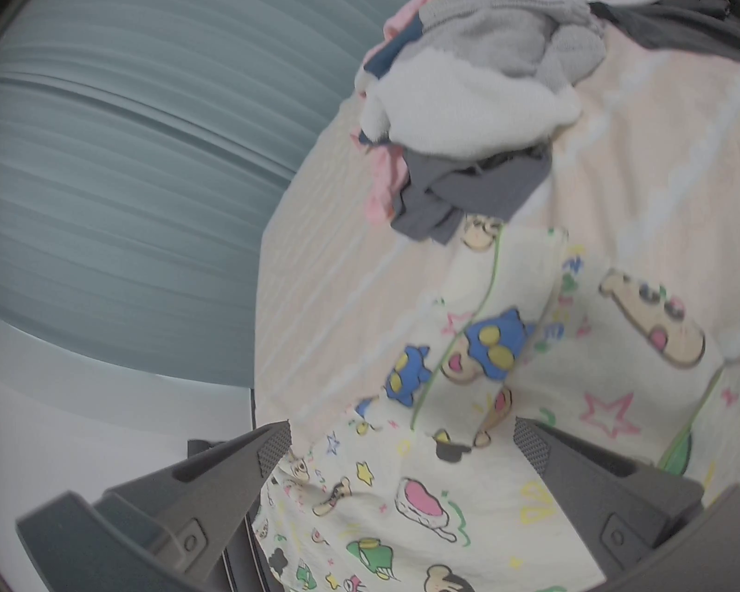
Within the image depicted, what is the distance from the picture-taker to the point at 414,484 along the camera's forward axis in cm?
13.5

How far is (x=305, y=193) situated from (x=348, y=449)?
2.052 ft

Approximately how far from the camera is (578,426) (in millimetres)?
81

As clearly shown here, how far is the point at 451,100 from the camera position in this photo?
0.433 feet

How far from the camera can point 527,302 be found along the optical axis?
0.120m

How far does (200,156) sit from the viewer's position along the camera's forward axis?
859 mm

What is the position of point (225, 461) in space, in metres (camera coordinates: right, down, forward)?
(-0.042, 0.046, 0.054)

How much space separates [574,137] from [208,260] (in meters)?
1.489

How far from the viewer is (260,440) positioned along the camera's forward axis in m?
0.072

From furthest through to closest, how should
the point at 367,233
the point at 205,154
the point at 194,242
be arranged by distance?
the point at 194,242 > the point at 205,154 > the point at 367,233

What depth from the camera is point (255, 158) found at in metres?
0.933

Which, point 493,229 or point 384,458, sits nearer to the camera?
point 493,229

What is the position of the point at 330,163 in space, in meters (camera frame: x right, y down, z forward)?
(-0.103, -0.325, 0.551)

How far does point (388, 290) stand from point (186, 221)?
127.4cm

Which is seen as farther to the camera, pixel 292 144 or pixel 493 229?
pixel 292 144

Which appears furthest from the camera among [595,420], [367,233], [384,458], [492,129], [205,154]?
[205,154]

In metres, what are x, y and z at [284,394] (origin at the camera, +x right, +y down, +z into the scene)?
(-0.142, 0.159, 0.369)

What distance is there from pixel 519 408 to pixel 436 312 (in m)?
0.085

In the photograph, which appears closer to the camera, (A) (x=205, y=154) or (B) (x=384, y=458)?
(B) (x=384, y=458)

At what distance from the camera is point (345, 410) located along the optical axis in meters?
0.231

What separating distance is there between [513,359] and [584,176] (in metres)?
0.125

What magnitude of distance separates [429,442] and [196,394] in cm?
201.6

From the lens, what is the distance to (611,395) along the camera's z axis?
0.073m
